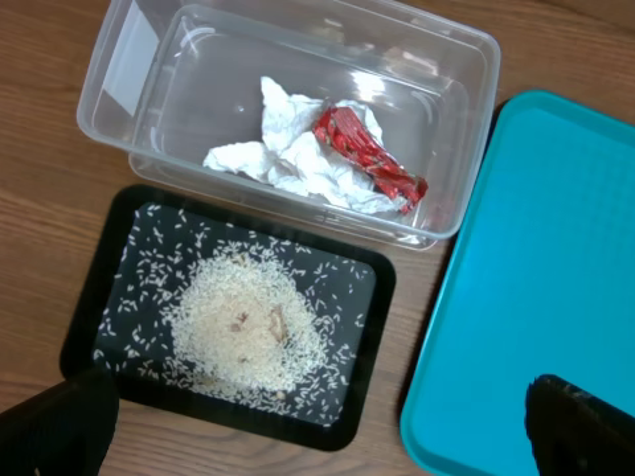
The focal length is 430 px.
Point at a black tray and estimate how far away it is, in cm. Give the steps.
Location: (298, 429)
Edge pixels: (87, 278), (373, 361)
Size in pixels = √((373 - 87)² + (361 - 278)²) = 298 px
True size ≈ 28.7 cm
Depth = focal length · true size / size in pixels = 430 · 28.7 / 298 = 41.4 cm
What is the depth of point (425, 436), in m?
0.43
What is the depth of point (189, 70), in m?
0.44
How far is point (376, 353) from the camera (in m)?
0.43
